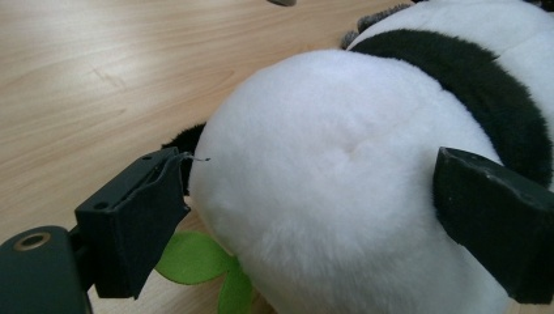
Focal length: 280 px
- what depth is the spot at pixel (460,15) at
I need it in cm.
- 13.2 cm.
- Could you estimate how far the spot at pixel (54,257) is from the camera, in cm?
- 5.7 cm.
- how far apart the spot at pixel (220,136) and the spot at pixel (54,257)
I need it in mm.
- 77 mm.
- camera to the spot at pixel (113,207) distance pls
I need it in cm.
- 6.6 cm.
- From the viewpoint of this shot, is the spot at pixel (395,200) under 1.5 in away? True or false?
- False.
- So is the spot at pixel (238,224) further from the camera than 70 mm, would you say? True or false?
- True.
